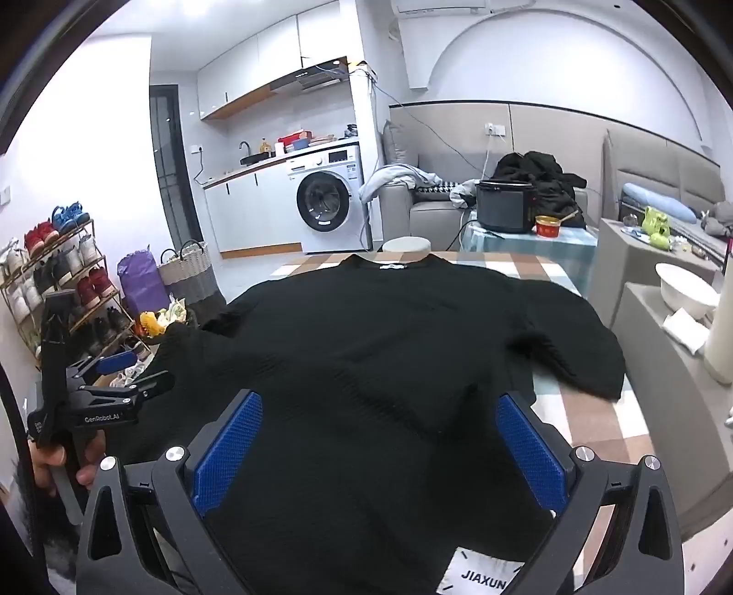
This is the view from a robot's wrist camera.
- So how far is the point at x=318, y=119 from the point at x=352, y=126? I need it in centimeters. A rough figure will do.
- 77 cm.
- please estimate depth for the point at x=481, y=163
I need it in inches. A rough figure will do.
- 99 in.
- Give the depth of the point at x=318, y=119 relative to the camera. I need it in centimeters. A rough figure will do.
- 260 cm.
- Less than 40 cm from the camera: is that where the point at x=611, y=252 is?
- Nope.
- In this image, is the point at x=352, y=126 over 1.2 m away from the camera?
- Yep.
